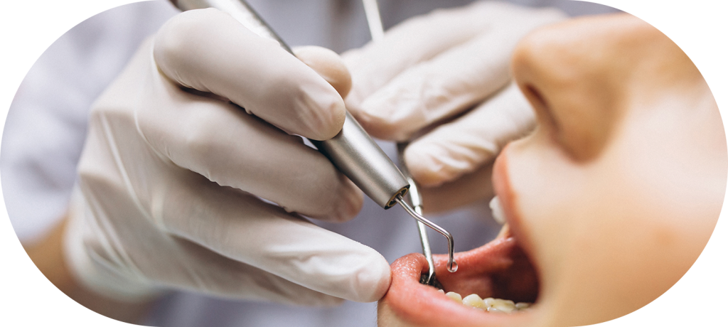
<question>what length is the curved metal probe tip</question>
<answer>2.7 centimeters</answer>
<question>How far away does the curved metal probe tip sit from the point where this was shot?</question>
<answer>16.1 centimeters</answer>
